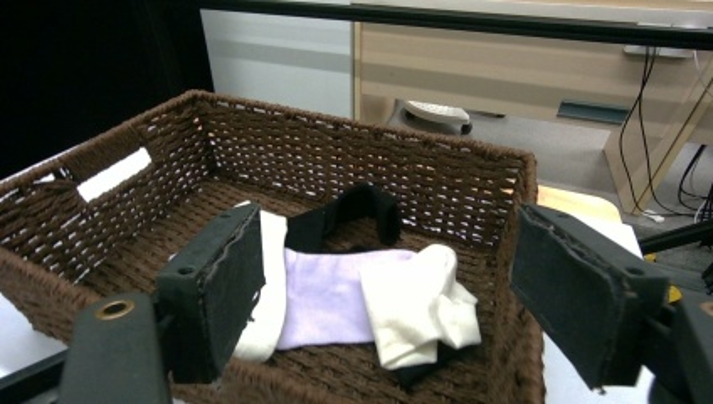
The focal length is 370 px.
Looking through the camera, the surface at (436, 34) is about 132.5 cm away.
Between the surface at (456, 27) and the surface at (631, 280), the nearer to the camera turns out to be the surface at (631, 280).
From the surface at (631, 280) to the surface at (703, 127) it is 163.6 cm.
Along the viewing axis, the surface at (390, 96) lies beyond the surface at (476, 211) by 115.9 cm.
